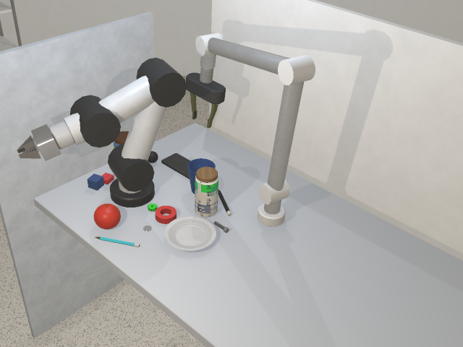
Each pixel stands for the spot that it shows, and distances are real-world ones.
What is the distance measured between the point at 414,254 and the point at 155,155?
2.804 feet

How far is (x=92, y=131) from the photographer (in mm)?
1368

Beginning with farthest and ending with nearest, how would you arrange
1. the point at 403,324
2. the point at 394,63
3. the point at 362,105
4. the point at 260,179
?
the point at 260,179 → the point at 362,105 → the point at 394,63 → the point at 403,324

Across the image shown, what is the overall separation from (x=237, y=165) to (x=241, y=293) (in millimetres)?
572

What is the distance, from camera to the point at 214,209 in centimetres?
154.8

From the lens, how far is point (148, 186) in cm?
161.2

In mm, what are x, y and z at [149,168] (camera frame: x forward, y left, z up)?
(1538, 237, 16)

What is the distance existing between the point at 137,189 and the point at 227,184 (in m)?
0.30

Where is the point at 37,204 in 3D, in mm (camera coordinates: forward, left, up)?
(1588, 577, -92)

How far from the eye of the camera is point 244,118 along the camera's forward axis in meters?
1.95

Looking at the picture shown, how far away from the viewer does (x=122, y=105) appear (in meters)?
1.40

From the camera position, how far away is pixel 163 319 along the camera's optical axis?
91.24 inches

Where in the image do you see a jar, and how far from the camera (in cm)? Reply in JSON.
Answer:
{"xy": [206, 191], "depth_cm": 149.8}

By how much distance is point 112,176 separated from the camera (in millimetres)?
1676

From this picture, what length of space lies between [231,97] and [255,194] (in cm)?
45.3

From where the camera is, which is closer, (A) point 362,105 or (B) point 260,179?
(A) point 362,105

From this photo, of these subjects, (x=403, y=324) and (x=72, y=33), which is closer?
(x=403, y=324)

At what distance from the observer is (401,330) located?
125.2 centimetres

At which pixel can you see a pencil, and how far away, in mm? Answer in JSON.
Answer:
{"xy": [119, 241], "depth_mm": 1444}
